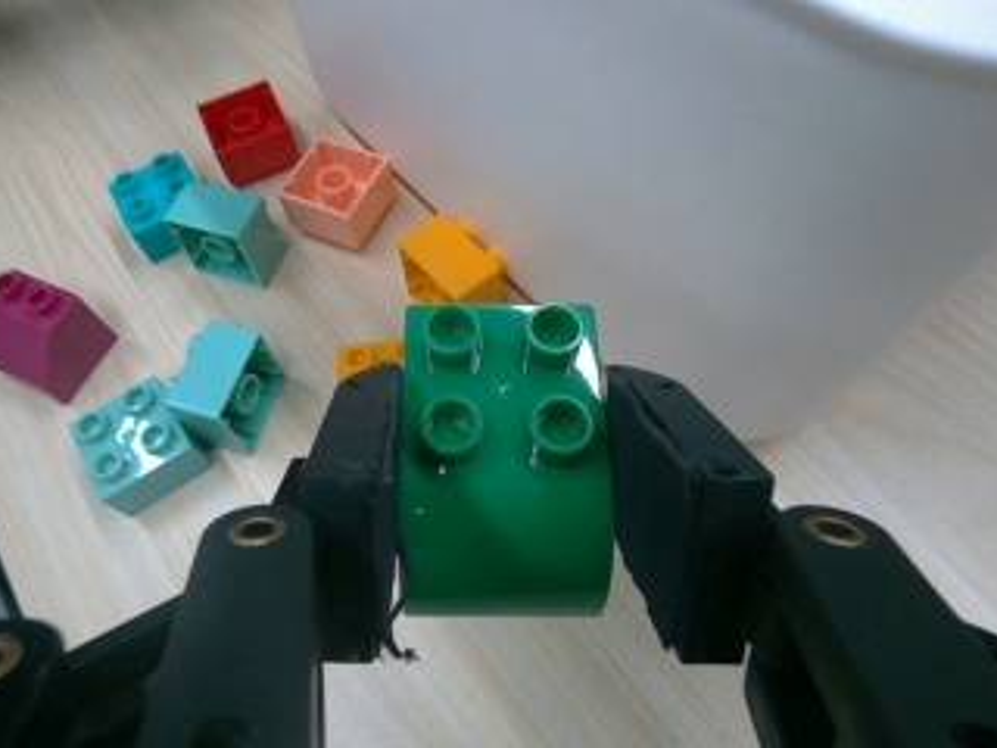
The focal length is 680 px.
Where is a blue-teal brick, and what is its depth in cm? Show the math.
Position in the image: (228, 384)
Edge pixels: (202, 438), (251, 330)
Apparent size = sqrt((251 - 202)^2 + (438 - 330)^2) = 119 px
Real size: about 3.8 cm
Depth = focal length * real size / apparent size = 680 * 3.8 / 119 = 21.7 cm
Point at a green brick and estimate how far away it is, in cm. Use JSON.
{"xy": [506, 522], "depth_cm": 9.4}
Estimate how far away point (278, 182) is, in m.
0.284
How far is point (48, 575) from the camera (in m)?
0.214
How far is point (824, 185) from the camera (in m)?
0.111
